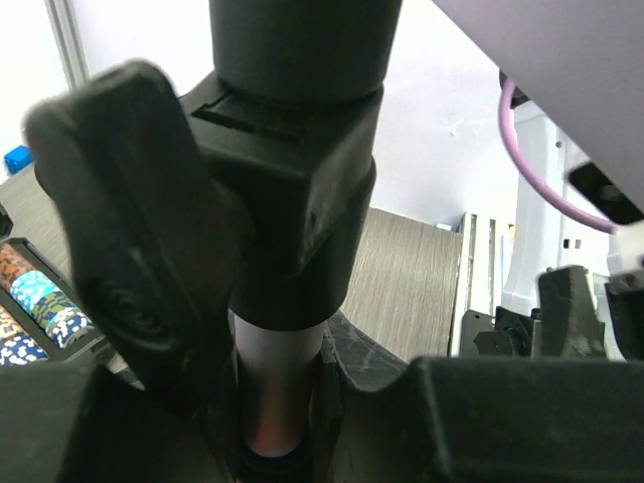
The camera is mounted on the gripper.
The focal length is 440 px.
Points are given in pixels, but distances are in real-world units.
The direct distance between pixel (596, 366) and pixel (410, 204) works out to 28.6 inches.
Checking pixel (6, 149) against pixel (107, 448), the farther from the camera turns out to be pixel (6, 149).
The distance from the camera to pixel (410, 204) is 29.5 inches.
The distance between the lens and pixel (286, 382) is 3.7 inches.
In this image, the depth of pixel (103, 237) is roughly 1.7 inches.
Pixel (103, 237) lies at a distance from pixel (6, 149) of about 31.8 inches.
The camera is separated from pixel (371, 297) by 23.1 inches.
